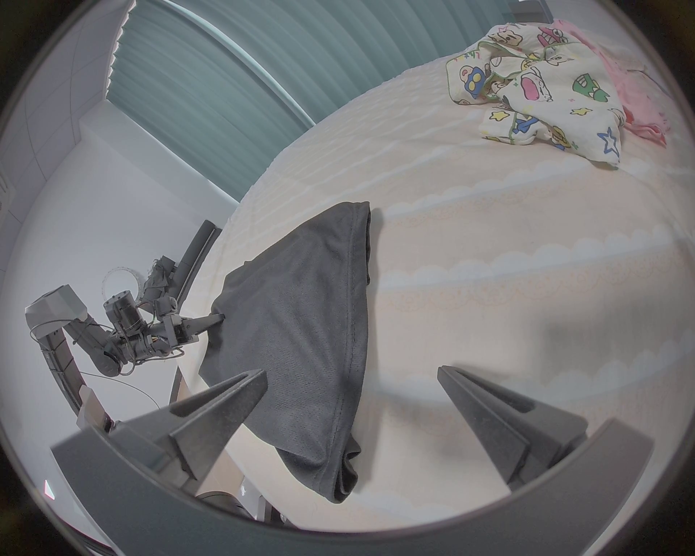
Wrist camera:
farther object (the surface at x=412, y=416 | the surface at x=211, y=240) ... The surface at x=211, y=240.
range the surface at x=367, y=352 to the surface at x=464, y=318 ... 0.068 m.
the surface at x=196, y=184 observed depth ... 1.761 m.
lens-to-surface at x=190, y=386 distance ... 0.305 m.
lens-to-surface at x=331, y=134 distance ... 0.539 m.
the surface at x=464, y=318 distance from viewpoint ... 0.102 m.
